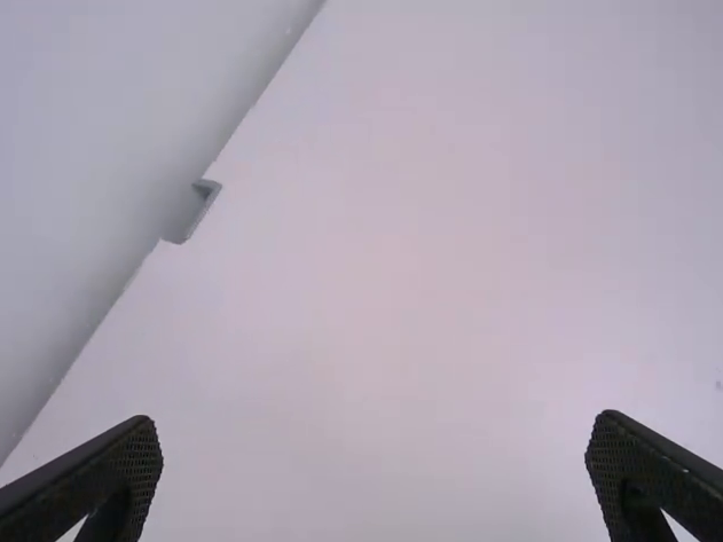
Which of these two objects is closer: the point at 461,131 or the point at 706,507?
the point at 706,507

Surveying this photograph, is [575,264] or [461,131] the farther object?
[461,131]

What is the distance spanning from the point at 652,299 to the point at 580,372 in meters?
0.057

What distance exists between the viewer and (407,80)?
1.268 ft

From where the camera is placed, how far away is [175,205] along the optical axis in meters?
0.427

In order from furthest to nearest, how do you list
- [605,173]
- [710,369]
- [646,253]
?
[605,173]
[646,253]
[710,369]

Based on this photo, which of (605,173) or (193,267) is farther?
(193,267)

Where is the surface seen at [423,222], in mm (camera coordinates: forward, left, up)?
(309, -43, 33)

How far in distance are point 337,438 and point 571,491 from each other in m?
0.124

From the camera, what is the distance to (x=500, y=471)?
22.0cm

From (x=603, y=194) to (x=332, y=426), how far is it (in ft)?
0.716

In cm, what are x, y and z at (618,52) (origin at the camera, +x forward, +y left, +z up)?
(32.5, -19.0, 16.2)

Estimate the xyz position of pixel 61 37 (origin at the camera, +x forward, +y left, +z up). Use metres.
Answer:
(0.320, 0.212, 0.165)

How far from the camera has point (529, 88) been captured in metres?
0.336

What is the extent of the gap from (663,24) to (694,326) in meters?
0.239

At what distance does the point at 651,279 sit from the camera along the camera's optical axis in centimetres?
24.1

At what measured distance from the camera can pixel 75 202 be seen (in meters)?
0.353

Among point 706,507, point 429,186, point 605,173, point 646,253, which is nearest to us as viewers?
point 706,507

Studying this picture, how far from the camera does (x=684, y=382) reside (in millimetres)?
212

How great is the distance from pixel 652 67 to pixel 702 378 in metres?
0.223

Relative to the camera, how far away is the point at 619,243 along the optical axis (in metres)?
0.256

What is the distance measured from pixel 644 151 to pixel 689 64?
8.1 cm

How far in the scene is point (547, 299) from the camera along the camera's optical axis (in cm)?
25.5
